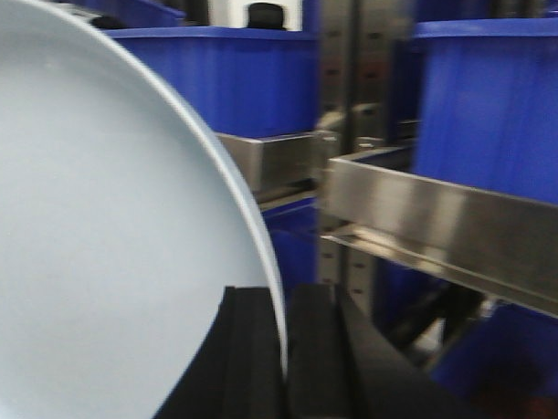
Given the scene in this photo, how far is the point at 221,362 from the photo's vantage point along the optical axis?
0.085 metres

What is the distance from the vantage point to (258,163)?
2.134 feet

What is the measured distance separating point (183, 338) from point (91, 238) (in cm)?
4.6

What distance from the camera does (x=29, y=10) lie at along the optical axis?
0.432ft

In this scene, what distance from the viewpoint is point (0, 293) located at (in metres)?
0.168

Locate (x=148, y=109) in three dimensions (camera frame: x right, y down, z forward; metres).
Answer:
(-0.040, -0.030, 0.137)

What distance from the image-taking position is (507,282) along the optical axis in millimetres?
427

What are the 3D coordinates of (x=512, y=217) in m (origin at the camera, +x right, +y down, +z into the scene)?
(0.214, 0.007, 0.416)

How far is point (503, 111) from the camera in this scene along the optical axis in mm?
418

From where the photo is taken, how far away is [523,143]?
1.352ft

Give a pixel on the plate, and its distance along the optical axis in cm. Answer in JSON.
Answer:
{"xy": [108, 218], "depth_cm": 15.1}

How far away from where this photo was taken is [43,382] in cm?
16.6

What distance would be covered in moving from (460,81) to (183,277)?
0.386m

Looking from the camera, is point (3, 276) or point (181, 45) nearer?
point (3, 276)

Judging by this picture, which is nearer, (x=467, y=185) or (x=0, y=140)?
(x=0, y=140)

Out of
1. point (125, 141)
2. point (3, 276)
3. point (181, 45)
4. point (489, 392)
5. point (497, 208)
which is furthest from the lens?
point (489, 392)

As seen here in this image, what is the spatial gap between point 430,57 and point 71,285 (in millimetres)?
413

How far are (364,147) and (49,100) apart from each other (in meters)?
0.528
